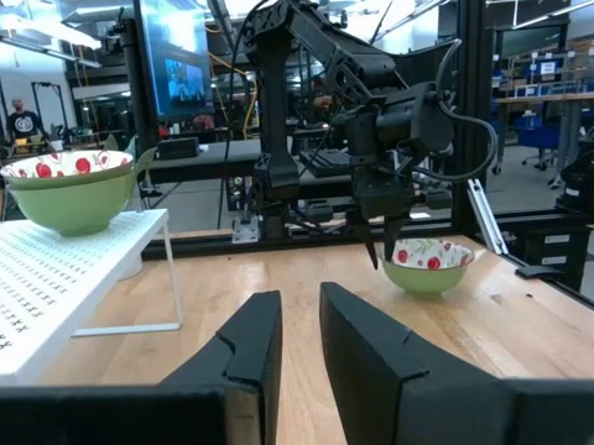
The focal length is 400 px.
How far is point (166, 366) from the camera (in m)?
0.428
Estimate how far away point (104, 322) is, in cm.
54.1
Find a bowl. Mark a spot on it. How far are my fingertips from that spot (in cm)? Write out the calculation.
Where the fingertips would meet: pixel (294, 296), depth ≈ 11.0 cm
Bowl: pixel (415, 270), depth ≈ 48.7 cm
Ahead = object depth - fingertip depth = 48.7 - 11.0 = 37.7 cm
Right of the fingertips ≈ 18.2 cm
Down from the fingertips ≈ 3.4 cm
Straight-line distance = √(ahead² + right² + down²) = √(37.7² + 18.2² + 3.4²) = 42.0 cm
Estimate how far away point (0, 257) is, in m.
0.337
